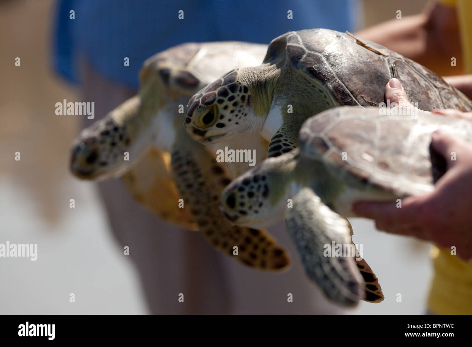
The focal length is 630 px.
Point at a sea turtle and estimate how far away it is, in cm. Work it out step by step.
Position in the image: (174, 153)
Edges: (142, 68), (242, 262)
Apparent size = sqrt((242 - 142)^2 + (262 - 68)^2) = 218 px
True size ≈ 24.0 cm
Depth = focal length * true size / apparent size = 630 * 24.0 / 218 = 69.4 cm
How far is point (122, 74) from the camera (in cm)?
87.3
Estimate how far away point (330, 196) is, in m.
0.471
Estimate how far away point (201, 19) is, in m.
0.843
